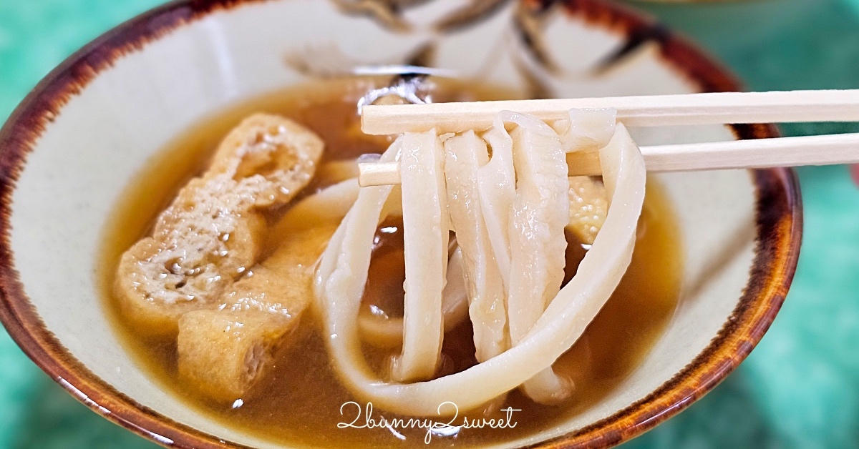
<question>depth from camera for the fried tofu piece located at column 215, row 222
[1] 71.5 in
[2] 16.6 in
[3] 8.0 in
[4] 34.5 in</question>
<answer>3</answer>
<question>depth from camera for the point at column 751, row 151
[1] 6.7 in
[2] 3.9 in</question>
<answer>1</answer>
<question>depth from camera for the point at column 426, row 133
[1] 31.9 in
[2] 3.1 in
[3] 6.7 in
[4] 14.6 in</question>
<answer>3</answer>
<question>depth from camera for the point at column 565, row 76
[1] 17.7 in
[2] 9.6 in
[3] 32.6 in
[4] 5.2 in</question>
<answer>2</answer>
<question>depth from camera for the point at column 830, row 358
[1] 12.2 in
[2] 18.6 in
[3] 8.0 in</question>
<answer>3</answer>
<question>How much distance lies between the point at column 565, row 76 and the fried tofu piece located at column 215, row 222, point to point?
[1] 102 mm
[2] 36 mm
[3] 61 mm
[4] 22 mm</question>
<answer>1</answer>
